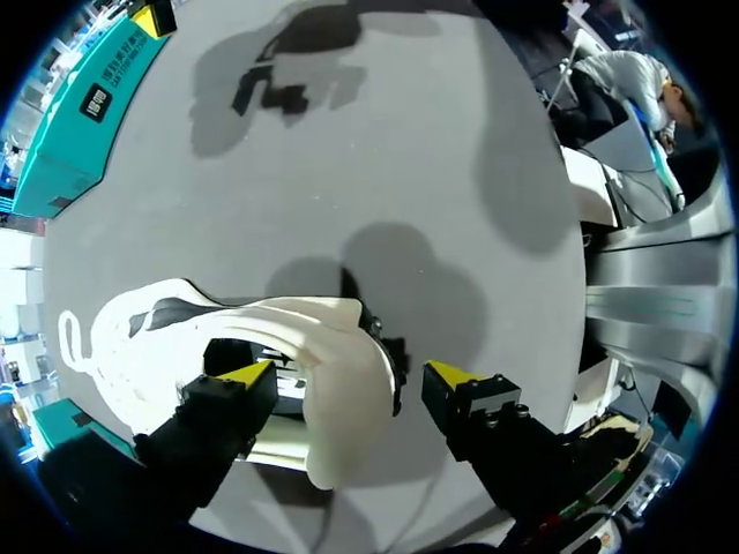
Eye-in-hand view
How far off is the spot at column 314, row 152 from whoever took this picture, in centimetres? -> 18 cm
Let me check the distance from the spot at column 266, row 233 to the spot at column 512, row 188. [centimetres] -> 22 cm
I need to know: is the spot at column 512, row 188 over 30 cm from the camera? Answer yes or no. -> no
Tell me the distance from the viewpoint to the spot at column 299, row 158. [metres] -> 0.18 m
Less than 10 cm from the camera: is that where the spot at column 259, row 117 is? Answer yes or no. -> no
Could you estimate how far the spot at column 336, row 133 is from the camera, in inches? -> 7 in
